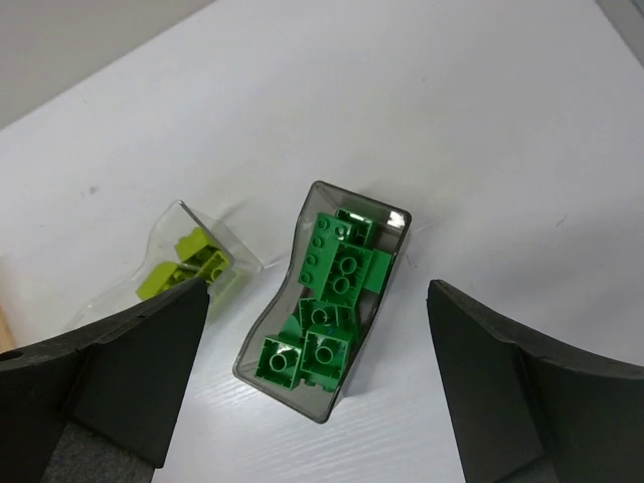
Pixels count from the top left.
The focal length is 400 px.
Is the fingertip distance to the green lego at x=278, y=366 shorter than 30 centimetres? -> yes
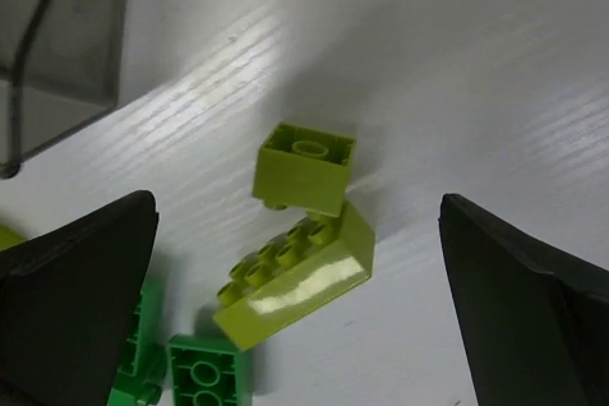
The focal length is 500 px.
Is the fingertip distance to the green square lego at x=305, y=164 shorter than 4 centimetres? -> yes
